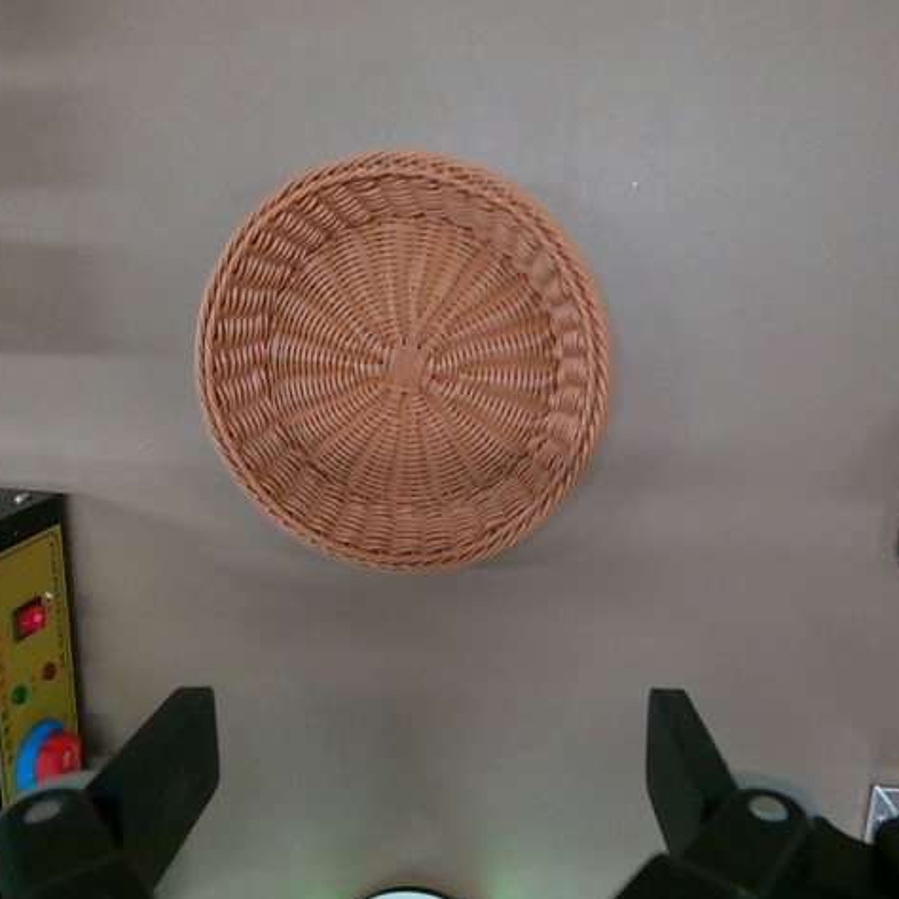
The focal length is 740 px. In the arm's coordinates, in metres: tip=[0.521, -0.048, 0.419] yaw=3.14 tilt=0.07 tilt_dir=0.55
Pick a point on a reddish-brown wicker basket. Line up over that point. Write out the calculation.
Reddish-brown wicker basket: pixel (404, 340)
Where the gripper would land: (505, 425)
Error right in the image ≈ -0.074 m
Error up in the image ≈ 0.066 m
Image right, in the arm's axes = (cos(yaw), sin(yaw)) = (cos(3.14), sin(3.14)) = (-1.000, 0.002)
Image up, in the arm's axes = (-sin(yaw), cos(yaw)) = (-0.002, -1.000)
Move = error right * image right + error up * image up = -0.074 * (-1.000, 0.002) + 0.066 * (-0.002, -1.000) = (0.074, -0.066) m
New position = tip + move = (0.521, -0.048) + (0.074, -0.066) = (0.595, -0.114) m
Length of the move = sqrt(0.074^2 + (-0.066)^2) = 0.099 m
Lined up to begin with (within 0.02 m)? 0.099 >= 0.02, so no
